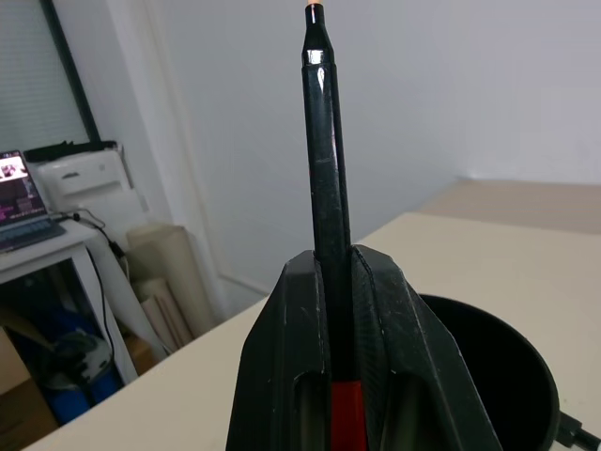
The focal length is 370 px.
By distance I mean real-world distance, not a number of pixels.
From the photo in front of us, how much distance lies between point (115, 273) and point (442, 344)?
115.1 cm

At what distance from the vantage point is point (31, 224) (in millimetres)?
1036

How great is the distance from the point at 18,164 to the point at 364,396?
1289 mm

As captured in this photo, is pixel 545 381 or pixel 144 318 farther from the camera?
pixel 144 318

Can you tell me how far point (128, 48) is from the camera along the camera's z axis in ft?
3.63

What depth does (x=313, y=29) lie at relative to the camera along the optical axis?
0.10 meters

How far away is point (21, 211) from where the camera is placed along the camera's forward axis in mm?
1031

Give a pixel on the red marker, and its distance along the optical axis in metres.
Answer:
(324, 141), 0.094 metres

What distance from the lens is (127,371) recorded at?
1.06 metres

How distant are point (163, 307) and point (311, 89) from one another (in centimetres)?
125.6

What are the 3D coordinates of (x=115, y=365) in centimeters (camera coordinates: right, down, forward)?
(-53.4, 40.0, 106.3)

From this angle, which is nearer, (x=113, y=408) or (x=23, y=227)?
(x=113, y=408)

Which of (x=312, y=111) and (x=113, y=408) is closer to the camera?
(x=312, y=111)

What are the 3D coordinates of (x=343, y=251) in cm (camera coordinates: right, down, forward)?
(1.0, 0.6, 9.1)

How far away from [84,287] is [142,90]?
2.029 feet

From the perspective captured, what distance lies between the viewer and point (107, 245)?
105.4 cm

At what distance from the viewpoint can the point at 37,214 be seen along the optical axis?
3.459 feet

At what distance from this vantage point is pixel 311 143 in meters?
0.10
